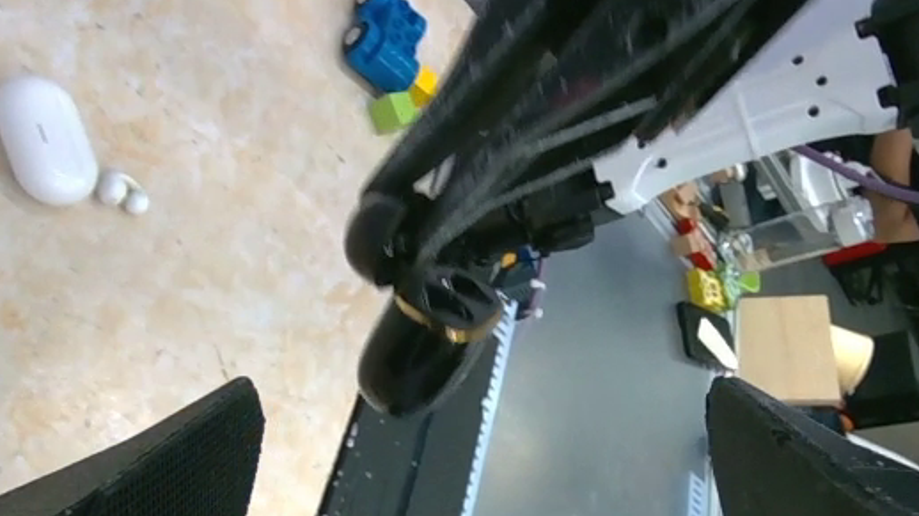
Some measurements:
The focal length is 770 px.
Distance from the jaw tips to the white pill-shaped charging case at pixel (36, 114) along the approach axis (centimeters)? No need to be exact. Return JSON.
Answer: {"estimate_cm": 23}
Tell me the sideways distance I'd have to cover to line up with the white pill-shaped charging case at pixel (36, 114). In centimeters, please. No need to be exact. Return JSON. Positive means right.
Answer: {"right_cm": -22}
